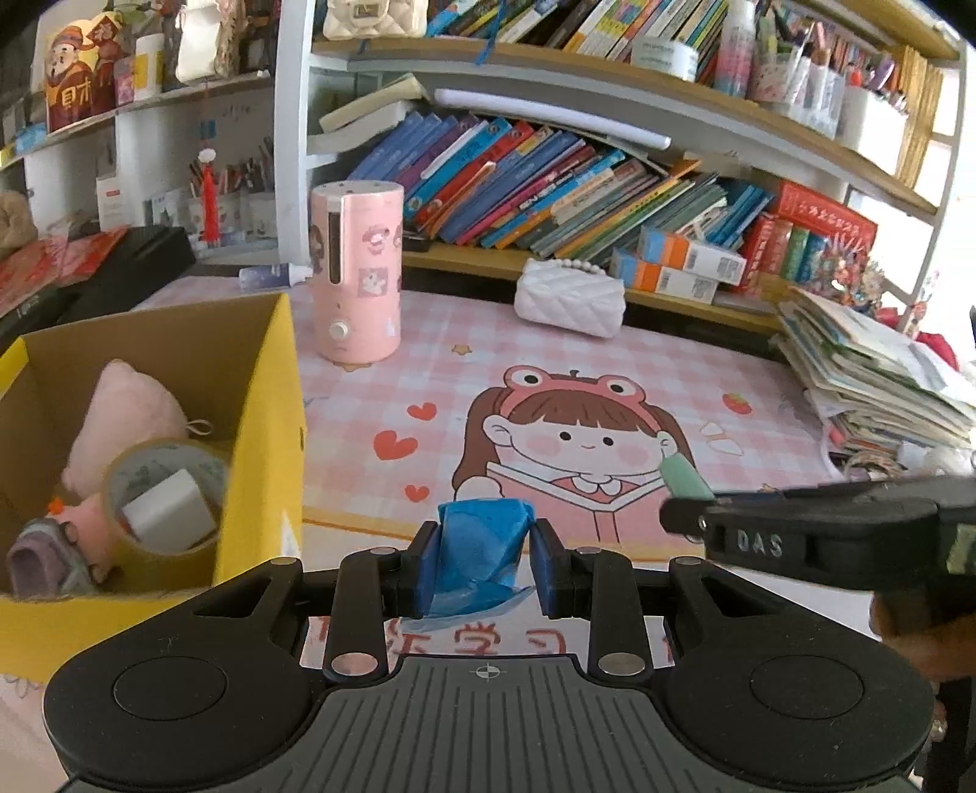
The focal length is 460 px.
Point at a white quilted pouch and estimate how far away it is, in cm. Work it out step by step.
Position in the image: (574, 296)
Edges: (517, 282), (625, 306)
Apparent span = sqrt((625 - 517)^2 + (306 - 282)^2) = 111 px
Physical span ≈ 12.3 cm
Distance from the camera = focal length * physical span / apparent span = 460 * 12.3 / 111 = 51.0 cm
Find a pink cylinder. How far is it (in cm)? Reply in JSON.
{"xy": [357, 218], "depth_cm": 33.0}
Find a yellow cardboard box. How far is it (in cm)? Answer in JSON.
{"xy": [225, 359], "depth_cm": 27.2}
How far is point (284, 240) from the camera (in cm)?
53.7
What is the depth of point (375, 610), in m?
0.075
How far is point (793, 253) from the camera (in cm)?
59.1
